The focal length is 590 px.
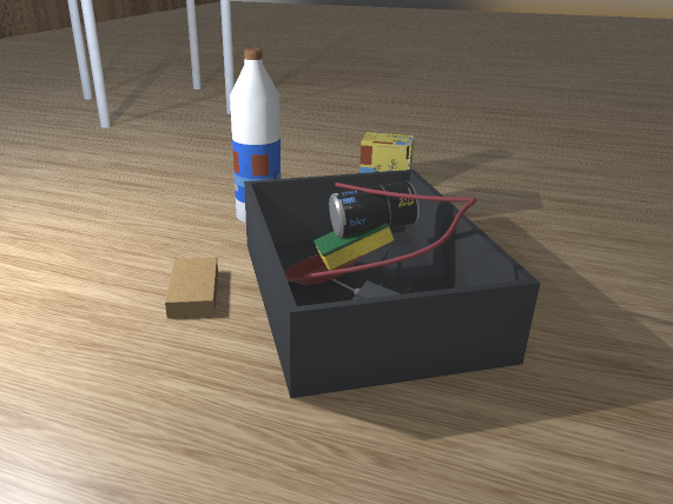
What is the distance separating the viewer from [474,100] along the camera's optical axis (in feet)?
6.669

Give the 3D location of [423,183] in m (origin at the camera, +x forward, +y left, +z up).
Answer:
(0.983, -0.145, 0.115)

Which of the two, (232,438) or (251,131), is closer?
(232,438)

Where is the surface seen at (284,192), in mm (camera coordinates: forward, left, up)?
(986, 88, 101)

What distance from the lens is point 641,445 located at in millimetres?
641

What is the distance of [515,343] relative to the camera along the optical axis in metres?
0.736

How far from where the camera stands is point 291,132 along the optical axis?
164.7 cm

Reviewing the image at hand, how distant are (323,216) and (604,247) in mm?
498

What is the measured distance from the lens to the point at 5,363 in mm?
720

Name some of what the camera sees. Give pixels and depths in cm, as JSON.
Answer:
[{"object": "bottle", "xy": [255, 127], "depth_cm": 101.8}, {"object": "sponge", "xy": [351, 245], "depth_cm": 85.1}, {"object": "box", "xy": [192, 287], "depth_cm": 84.1}]

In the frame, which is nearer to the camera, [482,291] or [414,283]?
[482,291]

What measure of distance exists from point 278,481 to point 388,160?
632 mm

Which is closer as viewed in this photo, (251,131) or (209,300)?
(209,300)

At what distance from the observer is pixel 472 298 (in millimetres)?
685

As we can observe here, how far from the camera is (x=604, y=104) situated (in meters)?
2.023

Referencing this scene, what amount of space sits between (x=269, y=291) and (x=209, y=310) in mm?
102

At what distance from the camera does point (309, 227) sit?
1030mm

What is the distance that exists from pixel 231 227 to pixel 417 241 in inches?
13.51
